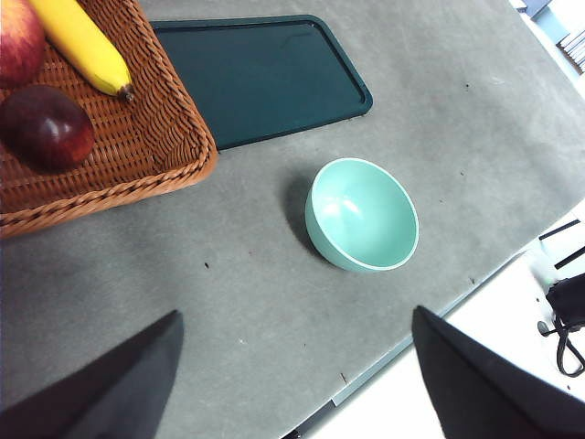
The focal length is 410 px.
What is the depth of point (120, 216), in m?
0.351
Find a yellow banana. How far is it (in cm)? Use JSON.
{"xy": [82, 41], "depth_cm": 34.9}
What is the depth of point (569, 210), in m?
0.661
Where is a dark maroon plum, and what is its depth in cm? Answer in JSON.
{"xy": [46, 128], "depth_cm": 29.0}
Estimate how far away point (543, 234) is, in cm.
60.7
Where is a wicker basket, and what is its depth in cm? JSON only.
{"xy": [146, 137], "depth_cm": 37.7}
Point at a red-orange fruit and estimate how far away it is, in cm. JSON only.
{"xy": [18, 41], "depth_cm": 30.5}
